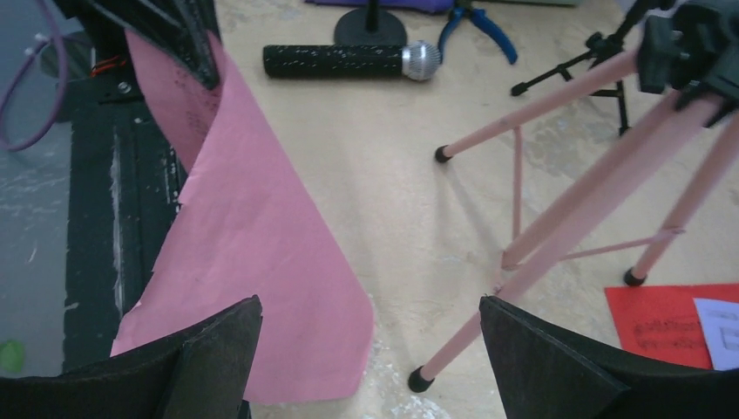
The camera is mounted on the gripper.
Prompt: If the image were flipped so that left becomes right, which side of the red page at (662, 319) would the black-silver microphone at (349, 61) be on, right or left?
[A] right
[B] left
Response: A

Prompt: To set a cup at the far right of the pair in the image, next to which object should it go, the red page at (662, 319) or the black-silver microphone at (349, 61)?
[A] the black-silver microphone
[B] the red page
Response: B

